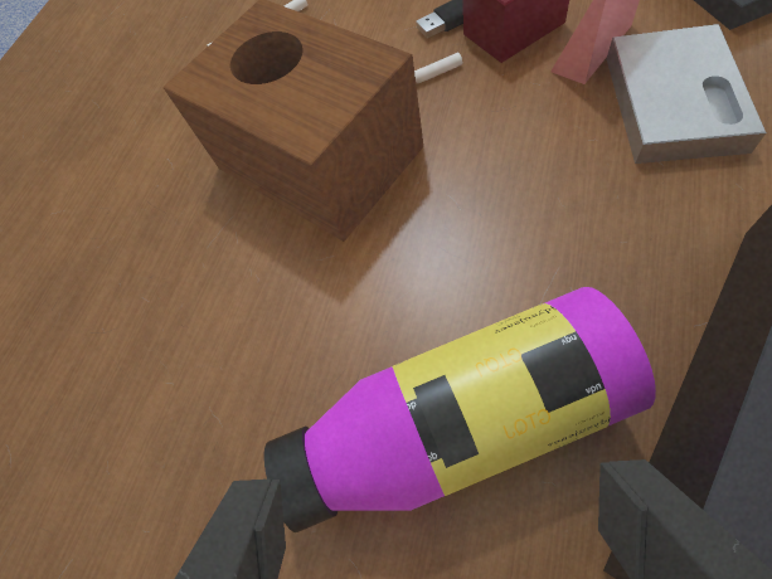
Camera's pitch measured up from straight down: 28 deg
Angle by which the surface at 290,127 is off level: 0 deg
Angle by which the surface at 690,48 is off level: 0 deg
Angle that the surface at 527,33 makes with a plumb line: 0 deg
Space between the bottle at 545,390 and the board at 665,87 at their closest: 0.08 metres
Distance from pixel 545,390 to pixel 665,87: 0.16 metres
